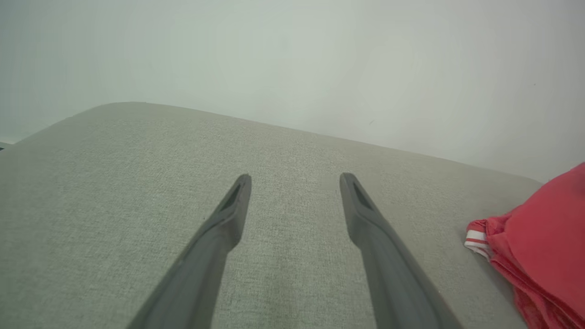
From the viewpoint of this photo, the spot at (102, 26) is 46.9 centimeters away.
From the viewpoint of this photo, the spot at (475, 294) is 19.9 centimeters away.
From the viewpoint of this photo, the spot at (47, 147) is 25.9 centimeters away.
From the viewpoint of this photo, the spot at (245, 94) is 56.0 centimeters away.
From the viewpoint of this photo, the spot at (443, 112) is 59.1 centimeters away.
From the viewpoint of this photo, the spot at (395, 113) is 59.3 centimeters away.
